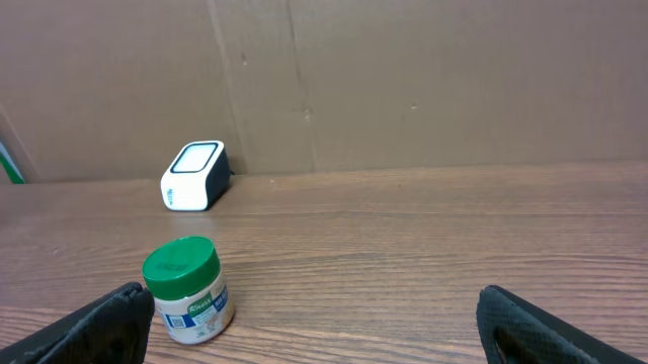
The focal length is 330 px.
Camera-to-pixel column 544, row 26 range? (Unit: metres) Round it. Measured from the camera, pixel column 544, row 26 is 0.48 meters away.
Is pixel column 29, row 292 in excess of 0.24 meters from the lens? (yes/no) Yes
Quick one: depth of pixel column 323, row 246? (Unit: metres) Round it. The depth of pixel column 323, row 246 is 0.43 meters.
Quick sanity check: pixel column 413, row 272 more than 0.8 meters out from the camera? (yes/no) No
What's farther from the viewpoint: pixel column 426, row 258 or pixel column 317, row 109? Given pixel column 426, row 258 and pixel column 317, row 109, the farther one from the lens is pixel column 317, row 109.
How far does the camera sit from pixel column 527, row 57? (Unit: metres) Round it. The depth of pixel column 527, row 57 is 0.50 meters.
